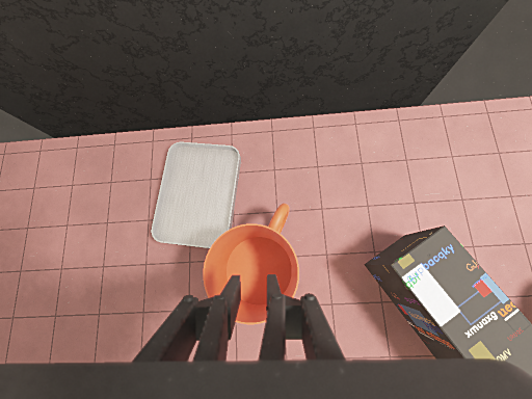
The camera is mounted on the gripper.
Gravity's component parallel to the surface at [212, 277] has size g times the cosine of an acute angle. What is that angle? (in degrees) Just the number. 3
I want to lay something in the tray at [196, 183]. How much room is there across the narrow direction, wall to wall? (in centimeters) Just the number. 8.4
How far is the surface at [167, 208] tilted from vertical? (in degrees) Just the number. 89
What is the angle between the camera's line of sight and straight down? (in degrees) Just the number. 14
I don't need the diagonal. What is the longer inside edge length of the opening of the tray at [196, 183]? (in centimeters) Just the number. 11.7
